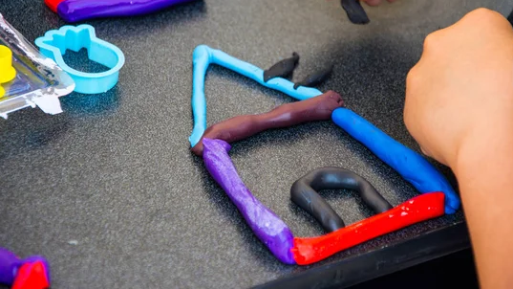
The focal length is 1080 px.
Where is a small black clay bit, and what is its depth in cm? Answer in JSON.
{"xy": [314, 78], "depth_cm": 56.8}
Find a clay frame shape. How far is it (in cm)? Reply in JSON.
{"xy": [353, 129], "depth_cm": 53.7}
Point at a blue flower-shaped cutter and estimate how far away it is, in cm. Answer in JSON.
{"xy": [95, 54], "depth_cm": 56.5}
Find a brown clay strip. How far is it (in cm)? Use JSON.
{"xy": [273, 120], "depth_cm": 53.5}
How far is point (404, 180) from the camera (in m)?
0.525
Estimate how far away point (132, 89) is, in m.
0.552
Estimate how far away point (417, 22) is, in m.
0.627
